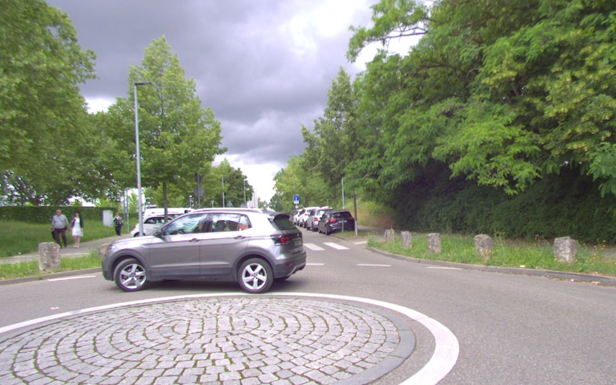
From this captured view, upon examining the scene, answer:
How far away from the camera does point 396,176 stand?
21.0 meters

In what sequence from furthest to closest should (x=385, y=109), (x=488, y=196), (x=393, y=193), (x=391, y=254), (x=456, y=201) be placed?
(x=393, y=193)
(x=385, y=109)
(x=456, y=201)
(x=488, y=196)
(x=391, y=254)

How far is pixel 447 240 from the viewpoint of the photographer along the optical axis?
1417 centimetres

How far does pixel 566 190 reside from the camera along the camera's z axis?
14342 mm

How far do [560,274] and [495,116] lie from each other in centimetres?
505

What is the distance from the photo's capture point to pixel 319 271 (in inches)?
416

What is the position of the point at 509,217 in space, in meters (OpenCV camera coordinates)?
(7.41, 0.91, 15.94)

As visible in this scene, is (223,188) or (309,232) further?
(223,188)

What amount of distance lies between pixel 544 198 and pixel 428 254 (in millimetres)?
5733

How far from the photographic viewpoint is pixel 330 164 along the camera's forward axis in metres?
23.5

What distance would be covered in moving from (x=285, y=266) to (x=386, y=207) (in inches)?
975

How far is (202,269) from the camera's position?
8.62 metres

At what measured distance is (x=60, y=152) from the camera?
4249 cm

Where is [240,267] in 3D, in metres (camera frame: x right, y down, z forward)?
(-1.23, 1.35, 8.38)

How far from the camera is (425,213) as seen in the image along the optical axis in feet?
72.3

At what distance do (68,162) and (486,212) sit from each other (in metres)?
45.5

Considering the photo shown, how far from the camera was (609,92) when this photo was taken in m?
9.55

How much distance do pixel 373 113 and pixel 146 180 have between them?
37.3 ft

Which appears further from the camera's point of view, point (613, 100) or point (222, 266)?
point (613, 100)

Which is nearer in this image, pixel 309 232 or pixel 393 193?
pixel 309 232

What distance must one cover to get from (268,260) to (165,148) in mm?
15257

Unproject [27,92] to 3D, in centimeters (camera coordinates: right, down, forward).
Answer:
(-1116, -387, 1903)

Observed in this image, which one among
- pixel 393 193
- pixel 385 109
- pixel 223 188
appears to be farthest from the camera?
pixel 223 188
